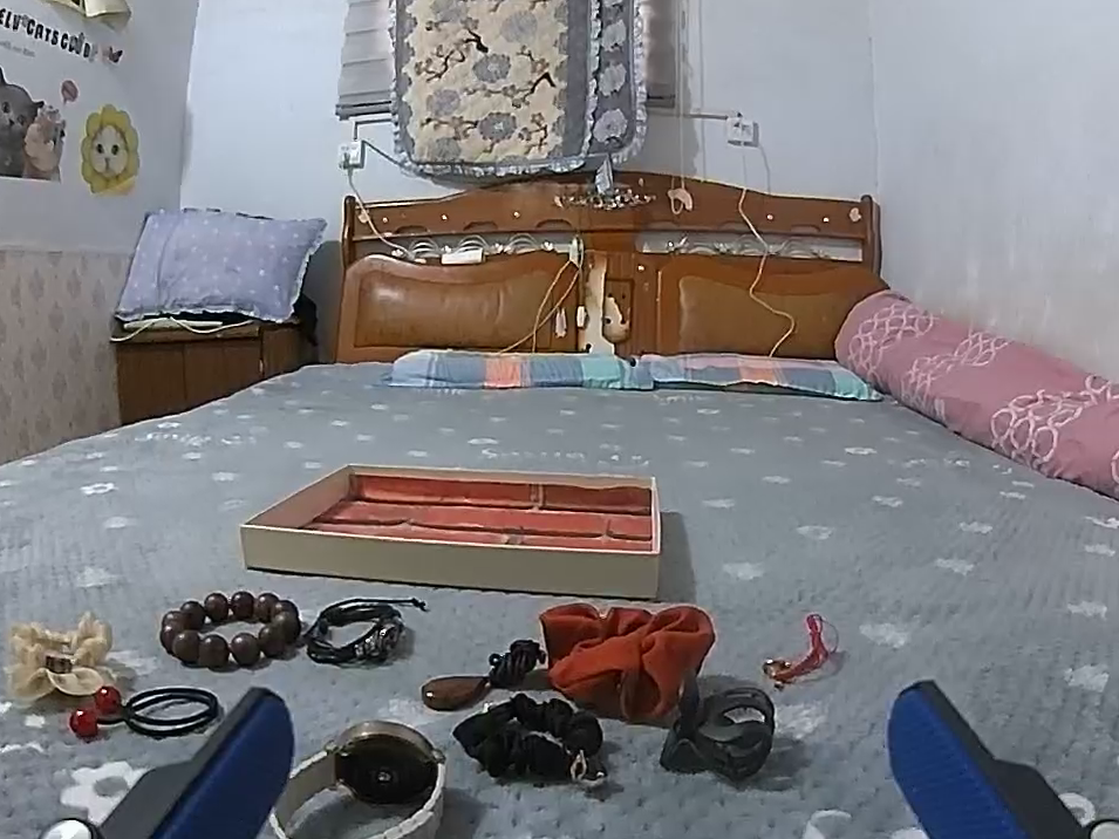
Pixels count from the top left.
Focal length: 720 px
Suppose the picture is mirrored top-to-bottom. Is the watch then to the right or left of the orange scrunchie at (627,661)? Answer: left
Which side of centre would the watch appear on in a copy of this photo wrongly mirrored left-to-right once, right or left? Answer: right
